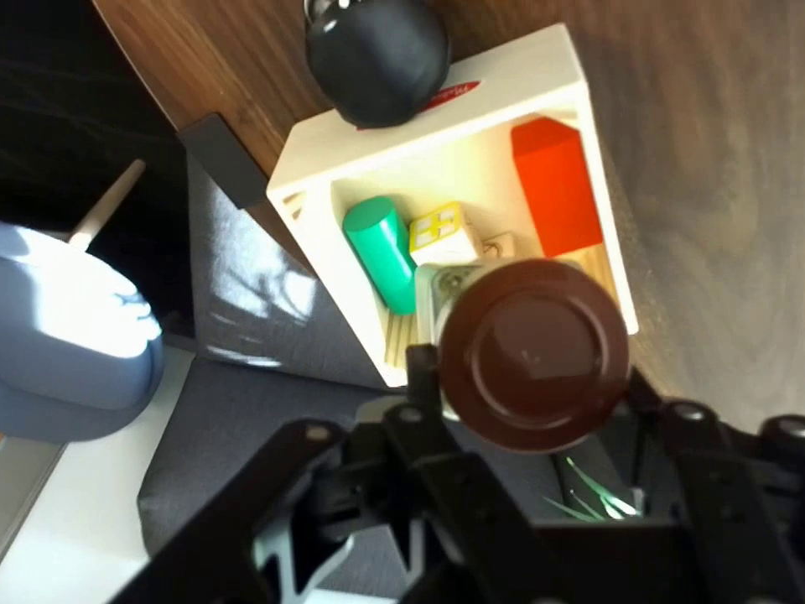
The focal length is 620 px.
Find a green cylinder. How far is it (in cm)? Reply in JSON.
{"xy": [376, 231], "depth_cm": 30.2}
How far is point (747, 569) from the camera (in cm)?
7.5
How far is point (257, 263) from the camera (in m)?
1.209
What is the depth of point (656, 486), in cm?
12.3
